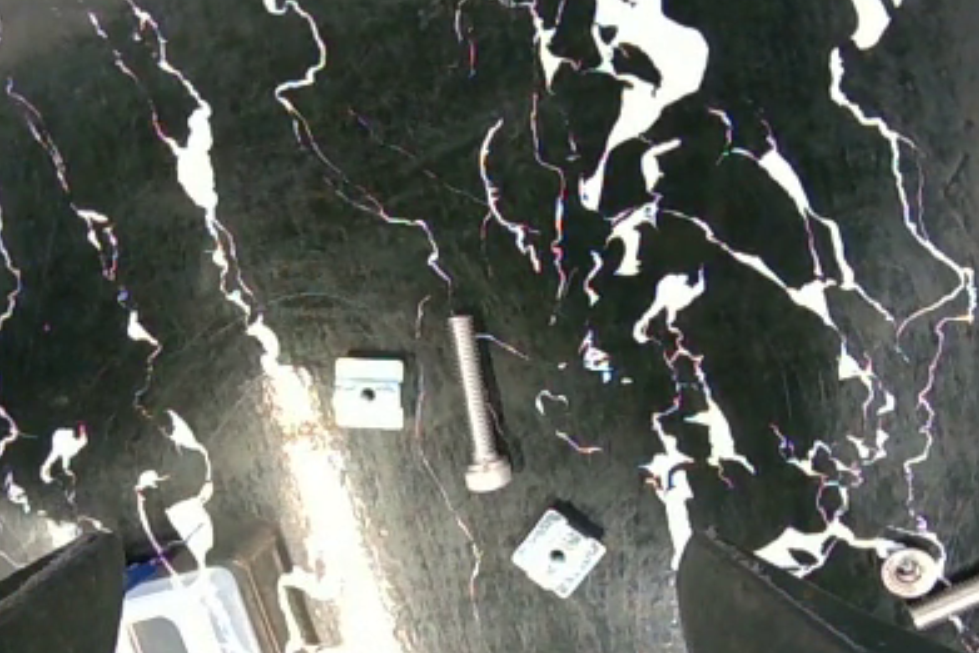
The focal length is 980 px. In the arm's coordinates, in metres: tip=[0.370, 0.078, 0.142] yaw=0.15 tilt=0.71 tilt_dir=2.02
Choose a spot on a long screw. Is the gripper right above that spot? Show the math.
Long screw: at (489, 469)
Where the gripper would land: (518, 410)
Offset right in the image ≈ -0.006 m
Offset up in the image ≈ -0.015 m
Image right, in the arm's axes = (cos(yaw), sin(yaw)) = (cos(0.15), sin(0.15)) = (0.989, 0.149)
Image up, in the arm's axes = (-sin(yaw), cos(yaw)) = (-0.149, 0.989)
Move = offset right * image right + offset up * image up = -0.006 * (0.989, 0.149) + (-0.015) * (-0.149, 0.989) = (-0.004, -0.016) m
New position = tip + move = (0.370, 0.078) + (-0.004, -0.016) = (0.366, 0.062) m
Length of the move = sqrt((-0.004)^2 + (-0.016)^2) = 0.016 m
Lined up (within 0.02 m)? 0.016 < 0.02, so yes
